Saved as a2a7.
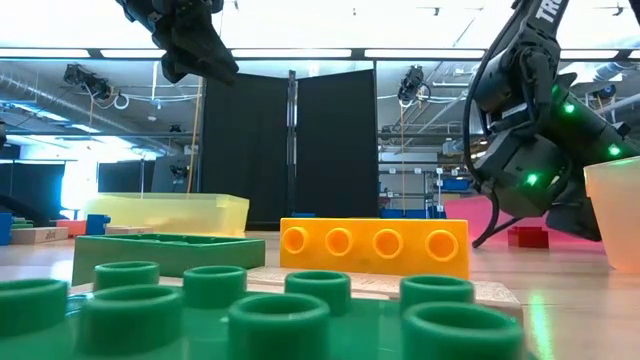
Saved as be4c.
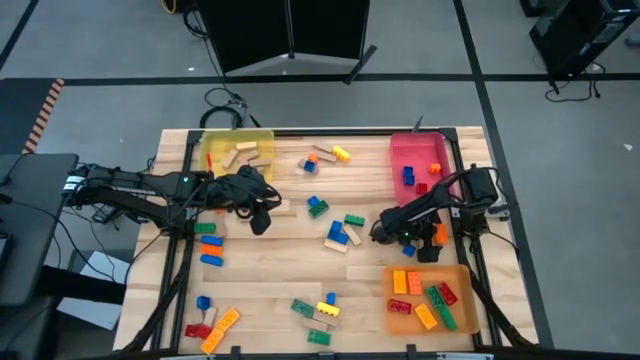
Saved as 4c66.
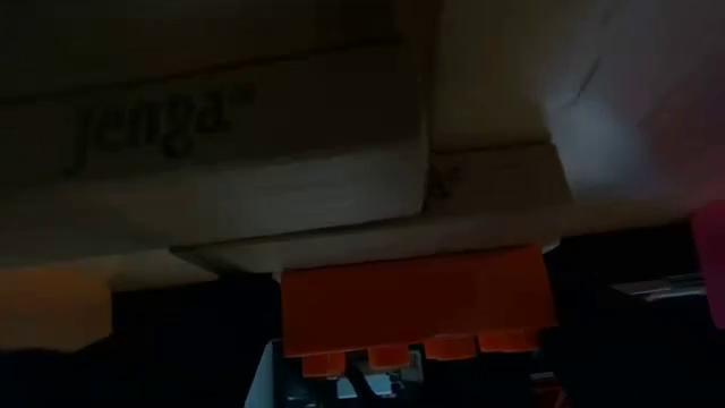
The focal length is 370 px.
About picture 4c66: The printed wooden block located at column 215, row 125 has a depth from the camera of 4.3 centimetres.
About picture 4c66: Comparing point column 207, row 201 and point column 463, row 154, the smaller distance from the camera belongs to point column 207, row 201.
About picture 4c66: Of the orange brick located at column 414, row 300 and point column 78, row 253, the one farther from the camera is the orange brick located at column 414, row 300.
